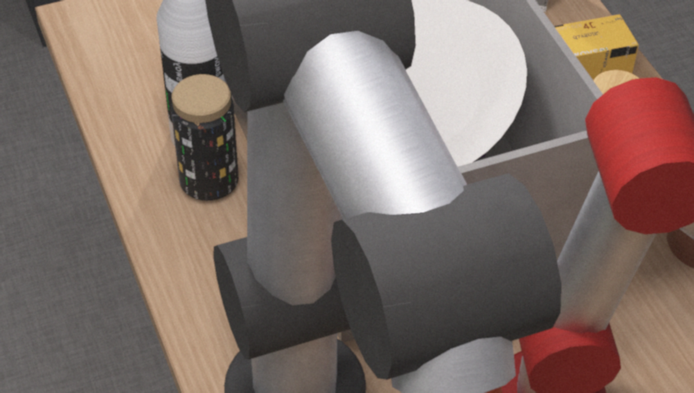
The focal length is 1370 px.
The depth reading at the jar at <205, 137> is one hundred forty-nine centimetres.
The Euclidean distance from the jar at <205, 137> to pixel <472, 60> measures thirty centimetres.
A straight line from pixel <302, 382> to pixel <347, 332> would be fifteen centimetres long.
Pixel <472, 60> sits one hundred forty-seven centimetres from the camera.
